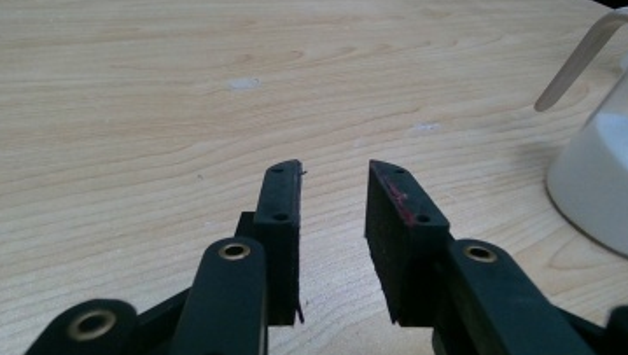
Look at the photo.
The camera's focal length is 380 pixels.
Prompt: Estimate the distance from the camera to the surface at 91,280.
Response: Approx. 5.6 inches

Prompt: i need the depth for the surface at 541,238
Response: Approx. 7.7 inches

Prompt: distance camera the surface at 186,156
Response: Approx. 7.8 inches

